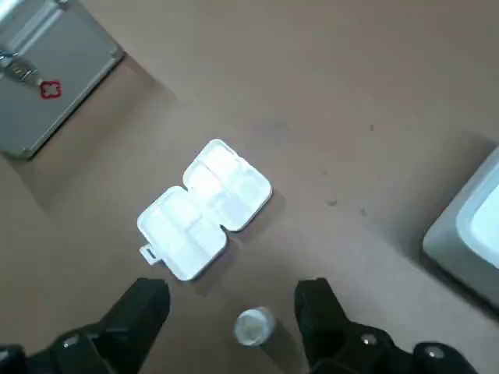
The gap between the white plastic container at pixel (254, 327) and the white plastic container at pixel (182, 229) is 0.073 m.
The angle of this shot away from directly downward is 24 deg.
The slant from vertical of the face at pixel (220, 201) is 85 deg.
